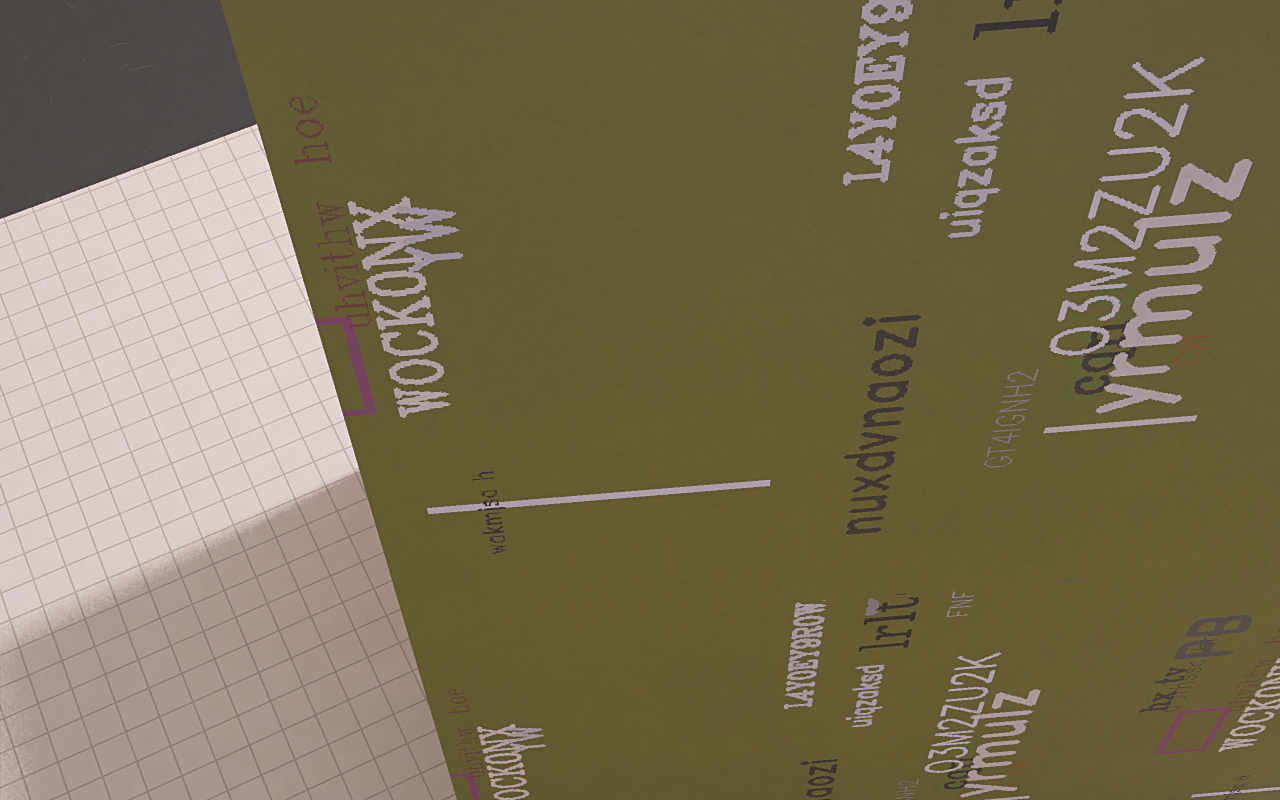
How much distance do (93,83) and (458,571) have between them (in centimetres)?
137.4

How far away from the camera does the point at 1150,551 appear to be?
28.0cm

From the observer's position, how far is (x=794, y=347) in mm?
225

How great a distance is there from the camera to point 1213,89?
0.191m

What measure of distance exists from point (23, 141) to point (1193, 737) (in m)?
1.340

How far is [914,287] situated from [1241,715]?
6.55 inches

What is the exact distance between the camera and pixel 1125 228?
210 mm

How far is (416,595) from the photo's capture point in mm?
272

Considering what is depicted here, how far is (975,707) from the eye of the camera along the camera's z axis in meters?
0.326

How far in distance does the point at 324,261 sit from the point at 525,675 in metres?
0.116

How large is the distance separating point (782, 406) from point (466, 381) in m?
0.043

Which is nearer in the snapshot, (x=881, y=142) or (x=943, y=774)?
(x=881, y=142)

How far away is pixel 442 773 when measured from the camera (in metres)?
0.415

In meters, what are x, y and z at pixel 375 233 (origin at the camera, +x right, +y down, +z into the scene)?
(-0.030, -0.019, 0.199)

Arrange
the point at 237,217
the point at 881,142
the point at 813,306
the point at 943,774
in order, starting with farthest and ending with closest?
the point at 237,217
the point at 943,774
the point at 813,306
the point at 881,142

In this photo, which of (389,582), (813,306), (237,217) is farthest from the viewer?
(237,217)

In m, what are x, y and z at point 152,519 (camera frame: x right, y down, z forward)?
(-0.125, 0.031, 0.455)

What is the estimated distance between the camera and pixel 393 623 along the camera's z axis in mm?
437

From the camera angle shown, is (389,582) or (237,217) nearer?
(389,582)

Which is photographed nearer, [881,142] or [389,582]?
[881,142]

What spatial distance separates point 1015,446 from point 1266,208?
54 mm

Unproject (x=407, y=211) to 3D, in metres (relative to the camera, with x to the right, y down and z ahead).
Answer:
(-0.026, -0.021, 0.197)

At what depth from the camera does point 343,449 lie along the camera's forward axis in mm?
466
